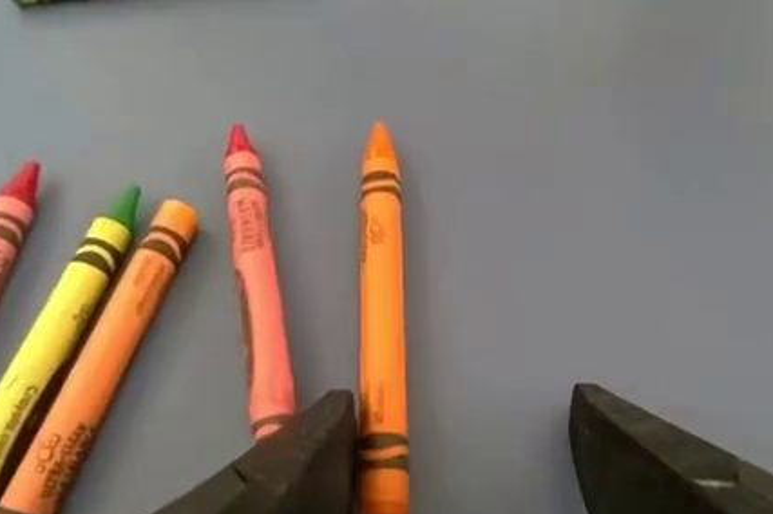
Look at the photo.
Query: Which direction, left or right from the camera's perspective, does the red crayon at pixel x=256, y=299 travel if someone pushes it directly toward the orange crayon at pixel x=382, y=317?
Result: right
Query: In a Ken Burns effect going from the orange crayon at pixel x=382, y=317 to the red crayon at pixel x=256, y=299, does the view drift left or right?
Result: left
